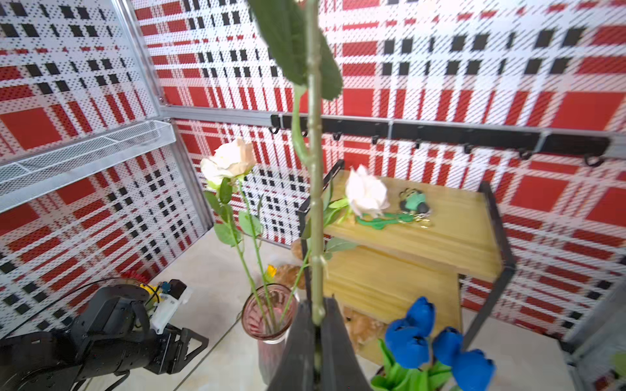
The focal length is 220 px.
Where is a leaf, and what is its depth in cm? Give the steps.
Pixel: (244, 216)
Endpoints: (239, 218), (262, 231)
Size in pixels = √((262 − 239)² + (231 − 218)²) = 26 px
True size ≈ 4.9 cm
Depth = focal length × true size / size in pixels = 220 × 4.9 / 26 = 41.5 cm
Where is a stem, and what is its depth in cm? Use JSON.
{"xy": [270, 308], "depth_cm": 43.7}
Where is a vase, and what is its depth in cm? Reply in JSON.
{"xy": [270, 338], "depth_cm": 36.1}
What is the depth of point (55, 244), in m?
0.55
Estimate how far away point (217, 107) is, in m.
0.64
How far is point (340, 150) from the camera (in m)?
0.56
